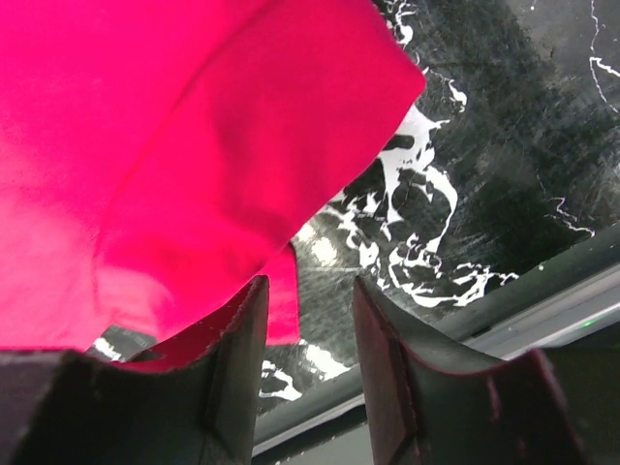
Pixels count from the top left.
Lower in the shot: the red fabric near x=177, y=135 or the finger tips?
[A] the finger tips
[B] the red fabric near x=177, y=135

A

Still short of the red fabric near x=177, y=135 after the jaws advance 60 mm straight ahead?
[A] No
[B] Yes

A

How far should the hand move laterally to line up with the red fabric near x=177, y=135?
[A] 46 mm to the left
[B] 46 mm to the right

A

